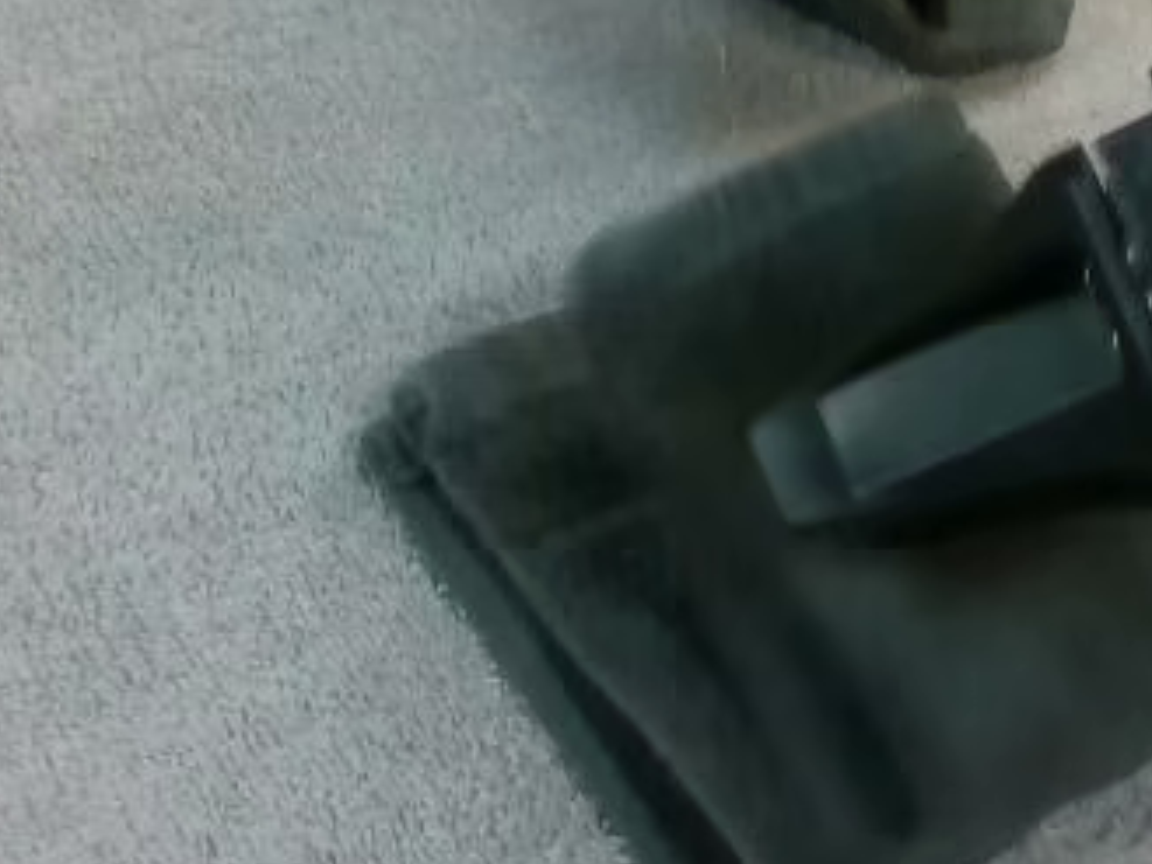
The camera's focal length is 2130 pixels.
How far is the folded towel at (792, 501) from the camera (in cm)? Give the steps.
Real size ≈ 13.9 cm
Opposite edges: (623, 226), (1006, 849)
Apparent size = √((1006 − 623)² + (849 − 226)²) = 731 px
Depth = focal length × real size / apparent size = 2130 × 13.9 / 731 = 40.5 cm
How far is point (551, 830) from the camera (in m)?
0.372
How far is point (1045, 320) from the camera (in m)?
0.320
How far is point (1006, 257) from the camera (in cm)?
32.2
